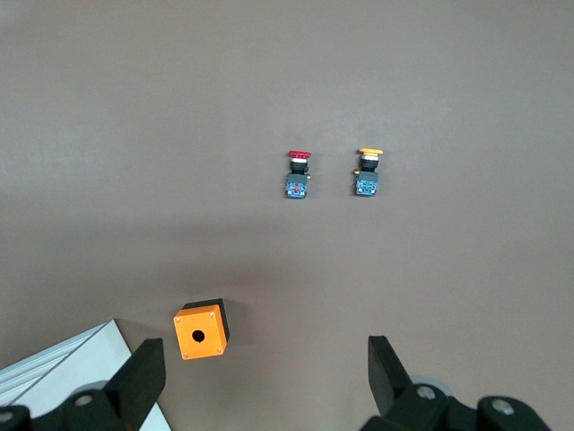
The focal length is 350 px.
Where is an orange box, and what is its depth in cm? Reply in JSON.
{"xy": [202, 329], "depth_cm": 58.0}
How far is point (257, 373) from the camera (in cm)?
65.7
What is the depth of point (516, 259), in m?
0.614
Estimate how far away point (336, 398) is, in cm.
66.1
